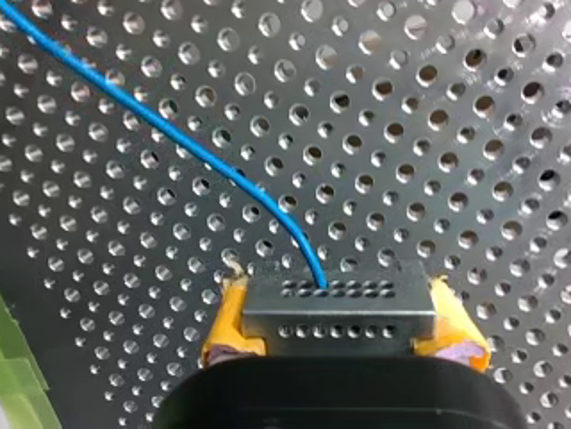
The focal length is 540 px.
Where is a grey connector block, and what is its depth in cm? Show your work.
Pixel: (361, 317)
Endpoints: (245, 309), (432, 309)
Span in the image = 432 - 245 = 187 px
Actual span ≈ 4.0 cm
Distance = focal length · actual span / span in the image = 540 · 4.0 / 187 = 11.6 cm
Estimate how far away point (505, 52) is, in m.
0.226
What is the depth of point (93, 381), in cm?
33.0
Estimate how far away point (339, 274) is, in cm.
12.5
